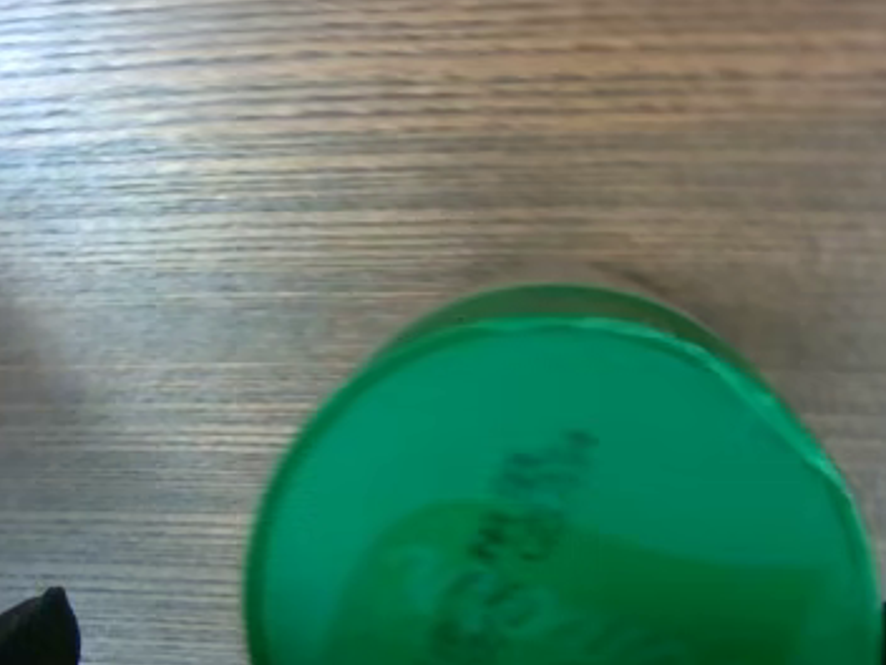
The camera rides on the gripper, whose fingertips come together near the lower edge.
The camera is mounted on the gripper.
How far do you have to raise or lower the gripper, in its own frame, to point straight at the green-lidded container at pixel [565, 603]? up 12 mm
Left/right offset of the green-lidded container with respect to the end effector? right 10 mm
